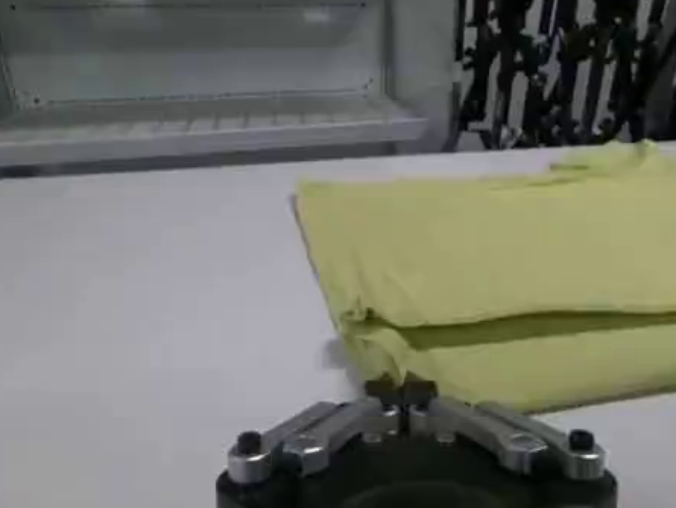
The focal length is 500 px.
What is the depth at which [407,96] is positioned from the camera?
3.712 ft

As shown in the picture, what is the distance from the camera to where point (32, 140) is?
0.95m

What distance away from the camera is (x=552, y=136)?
3.864 feet

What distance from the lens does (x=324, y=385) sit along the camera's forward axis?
0.765ft

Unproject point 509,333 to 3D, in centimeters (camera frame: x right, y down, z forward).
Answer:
(9.2, 4.3, 26.3)

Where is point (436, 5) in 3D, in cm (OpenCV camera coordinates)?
(18.5, -46.2, 93.0)

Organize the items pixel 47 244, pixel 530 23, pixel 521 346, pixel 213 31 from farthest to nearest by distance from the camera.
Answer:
pixel 213 31, pixel 530 23, pixel 47 244, pixel 521 346

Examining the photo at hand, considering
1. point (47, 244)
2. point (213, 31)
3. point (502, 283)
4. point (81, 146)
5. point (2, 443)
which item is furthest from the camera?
point (213, 31)

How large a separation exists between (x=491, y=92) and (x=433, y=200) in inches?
33.87

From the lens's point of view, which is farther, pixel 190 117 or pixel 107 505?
pixel 190 117

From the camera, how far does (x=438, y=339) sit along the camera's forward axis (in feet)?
0.86

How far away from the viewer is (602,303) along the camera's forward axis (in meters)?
0.28

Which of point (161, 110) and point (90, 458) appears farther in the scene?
point (161, 110)

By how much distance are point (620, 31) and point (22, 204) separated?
1.30 metres

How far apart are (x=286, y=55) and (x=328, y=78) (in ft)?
0.39

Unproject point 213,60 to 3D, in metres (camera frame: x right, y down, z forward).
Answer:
(-0.301, -0.472, 1.252)

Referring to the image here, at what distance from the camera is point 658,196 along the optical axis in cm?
44.0

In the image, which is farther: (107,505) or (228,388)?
(228,388)

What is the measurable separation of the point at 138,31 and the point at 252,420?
4.020 feet

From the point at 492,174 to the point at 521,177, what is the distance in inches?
1.15

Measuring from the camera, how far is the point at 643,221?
0.39 meters

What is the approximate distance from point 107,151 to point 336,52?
0.63 m

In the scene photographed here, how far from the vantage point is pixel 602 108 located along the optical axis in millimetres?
1345
